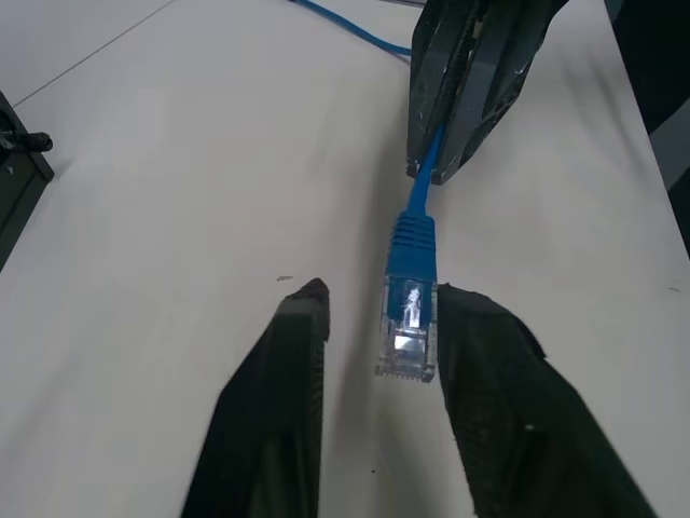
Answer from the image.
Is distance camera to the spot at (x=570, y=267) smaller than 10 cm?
No
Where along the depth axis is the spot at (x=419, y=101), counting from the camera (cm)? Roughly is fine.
11 cm
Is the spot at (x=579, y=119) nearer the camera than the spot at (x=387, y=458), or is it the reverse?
The spot at (x=387, y=458)
